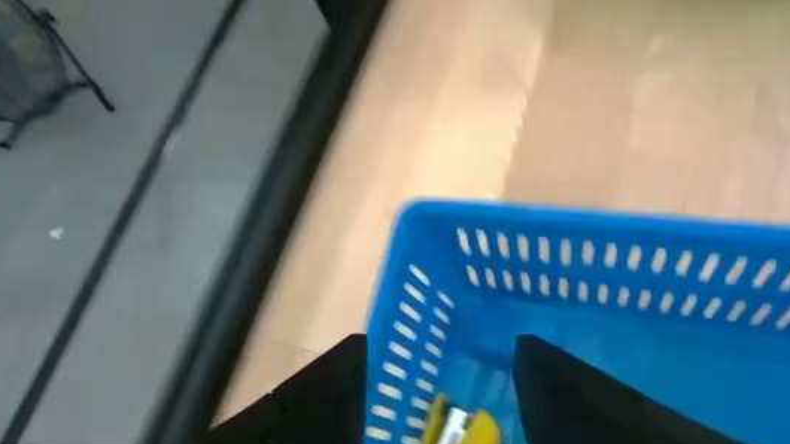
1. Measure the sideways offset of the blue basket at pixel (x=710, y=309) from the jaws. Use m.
right: 0.097
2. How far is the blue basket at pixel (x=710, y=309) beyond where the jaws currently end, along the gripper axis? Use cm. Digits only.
5.3
